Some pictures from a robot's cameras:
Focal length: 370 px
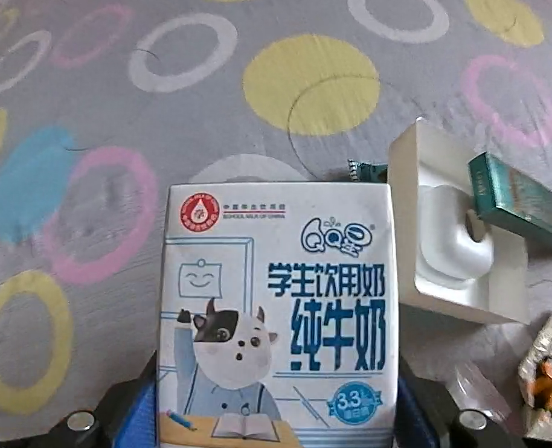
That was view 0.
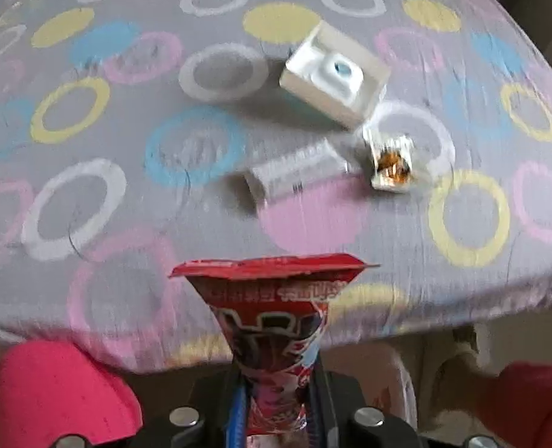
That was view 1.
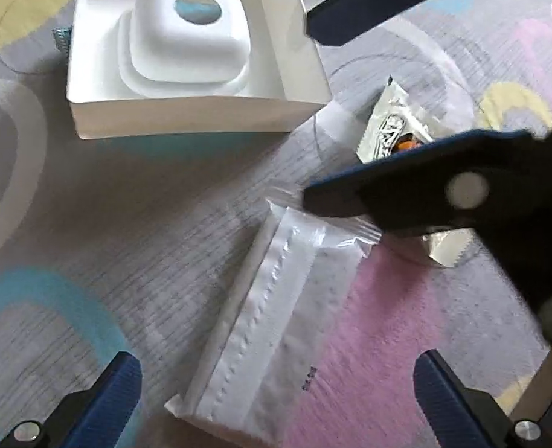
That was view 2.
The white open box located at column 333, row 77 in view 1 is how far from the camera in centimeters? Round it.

35

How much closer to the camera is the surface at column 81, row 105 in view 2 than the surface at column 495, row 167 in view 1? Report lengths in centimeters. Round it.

26

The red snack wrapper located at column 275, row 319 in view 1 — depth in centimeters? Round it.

8

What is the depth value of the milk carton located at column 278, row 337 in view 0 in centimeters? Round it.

9

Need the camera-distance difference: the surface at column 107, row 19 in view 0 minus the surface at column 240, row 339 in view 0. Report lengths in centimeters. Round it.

26

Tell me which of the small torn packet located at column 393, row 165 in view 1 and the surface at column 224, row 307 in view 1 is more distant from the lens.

small torn packet located at column 393, row 165 in view 1

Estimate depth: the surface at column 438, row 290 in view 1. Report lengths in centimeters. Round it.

30

